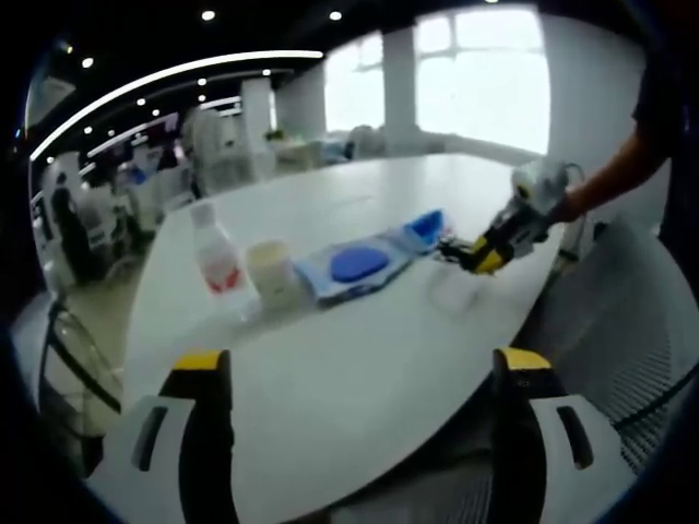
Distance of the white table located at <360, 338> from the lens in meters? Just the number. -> 0.278
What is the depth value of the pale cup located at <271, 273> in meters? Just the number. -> 0.286
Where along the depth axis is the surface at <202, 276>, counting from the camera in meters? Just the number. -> 0.392
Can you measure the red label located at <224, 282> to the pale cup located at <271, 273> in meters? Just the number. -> 0.064
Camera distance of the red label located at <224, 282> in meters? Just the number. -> 0.255
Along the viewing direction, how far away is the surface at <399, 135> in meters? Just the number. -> 1.817
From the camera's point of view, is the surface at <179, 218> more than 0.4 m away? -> Yes
